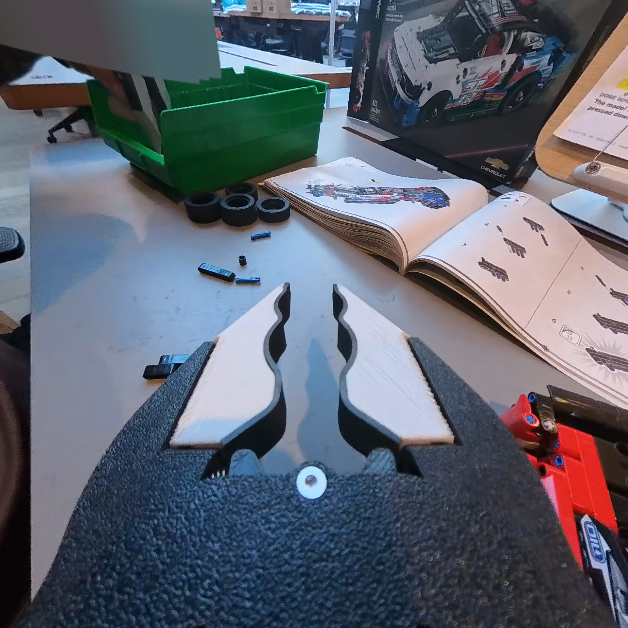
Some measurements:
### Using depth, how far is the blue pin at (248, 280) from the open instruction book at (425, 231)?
19.3 centimetres

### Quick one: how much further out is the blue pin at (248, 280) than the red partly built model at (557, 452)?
13.0 centimetres

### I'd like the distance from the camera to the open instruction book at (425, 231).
28.3 centimetres

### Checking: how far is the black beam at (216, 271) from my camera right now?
26.1 centimetres

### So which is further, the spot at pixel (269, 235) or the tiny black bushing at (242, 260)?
The spot at pixel (269, 235)

